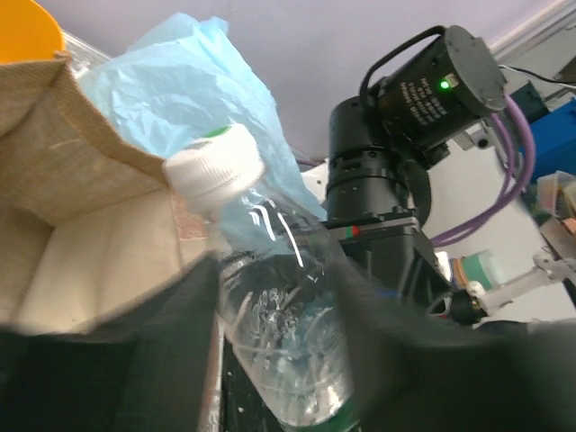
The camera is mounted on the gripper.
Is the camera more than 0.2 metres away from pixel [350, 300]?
No
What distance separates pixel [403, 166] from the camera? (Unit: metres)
0.258 metres
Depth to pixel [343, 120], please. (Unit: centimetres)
26.6 centimetres
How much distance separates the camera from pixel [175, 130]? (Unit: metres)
0.390 metres
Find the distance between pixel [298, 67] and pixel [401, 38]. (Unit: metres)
0.210 metres
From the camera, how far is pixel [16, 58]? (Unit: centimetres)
47.0 centimetres
